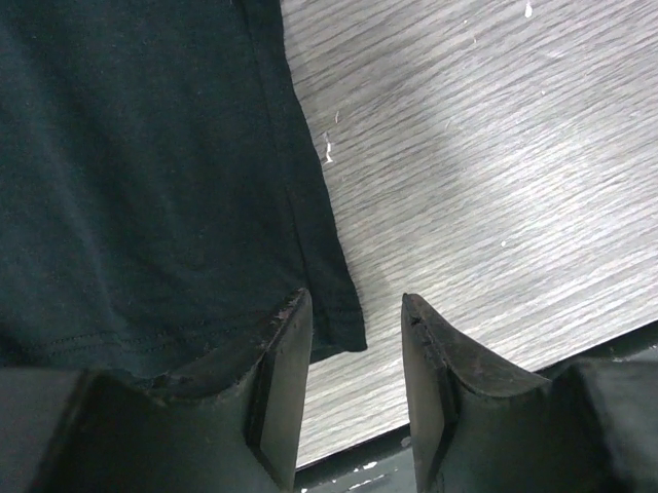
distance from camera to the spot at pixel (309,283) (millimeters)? 166 mm, roughly.
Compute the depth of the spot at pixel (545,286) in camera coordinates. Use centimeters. 16.5 cm.
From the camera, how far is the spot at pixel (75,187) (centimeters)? The camera is 15.5 cm from the spot at pixel (75,187).
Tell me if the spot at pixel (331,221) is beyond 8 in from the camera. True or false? False.
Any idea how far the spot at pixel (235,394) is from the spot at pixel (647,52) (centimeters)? Looks like 16.4 cm.
